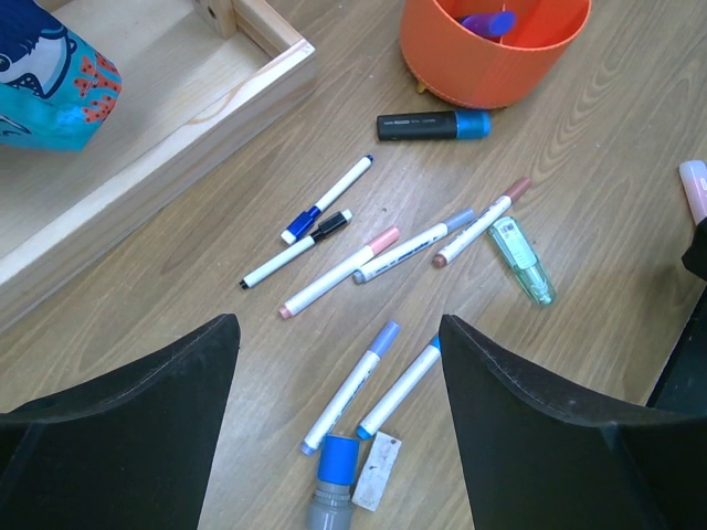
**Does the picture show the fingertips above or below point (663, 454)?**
above

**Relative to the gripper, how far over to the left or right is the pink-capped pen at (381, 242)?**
right: 2.8 cm

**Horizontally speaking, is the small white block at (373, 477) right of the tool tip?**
yes

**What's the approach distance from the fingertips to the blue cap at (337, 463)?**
approximately 1.1 cm

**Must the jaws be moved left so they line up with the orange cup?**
no

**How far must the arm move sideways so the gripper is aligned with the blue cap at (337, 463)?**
left: 0.7 cm

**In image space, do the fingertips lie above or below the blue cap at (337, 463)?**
above

